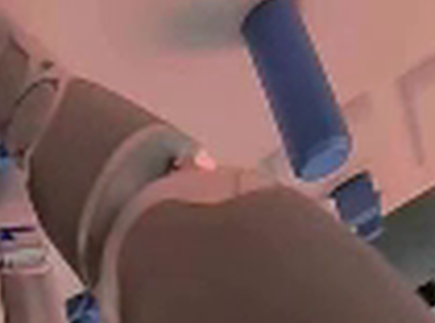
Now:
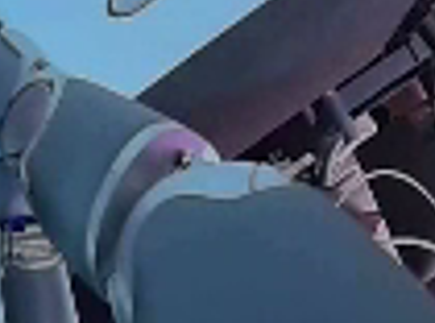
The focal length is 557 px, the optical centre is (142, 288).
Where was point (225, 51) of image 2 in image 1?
out of view
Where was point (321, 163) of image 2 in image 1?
out of view
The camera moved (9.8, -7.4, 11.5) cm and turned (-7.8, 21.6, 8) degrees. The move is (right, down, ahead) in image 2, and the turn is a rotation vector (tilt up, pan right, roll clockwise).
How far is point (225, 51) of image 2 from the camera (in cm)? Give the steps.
Same point in image 1: out of view, so can't triangulate
Estimated depth ≈ 28.8 cm
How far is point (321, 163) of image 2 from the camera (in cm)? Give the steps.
Same point in image 1: out of view, so can't triangulate
Estimated depth ≈ 135.3 cm
